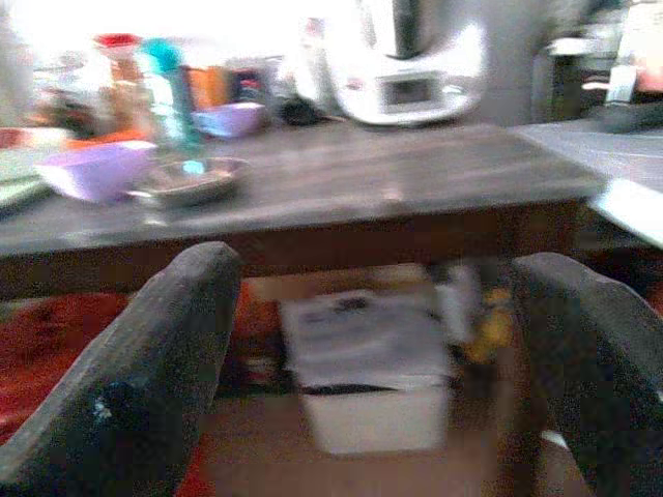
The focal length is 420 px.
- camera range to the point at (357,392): 33.9 inches
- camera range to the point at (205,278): 3.2 inches
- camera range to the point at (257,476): 37.1 inches
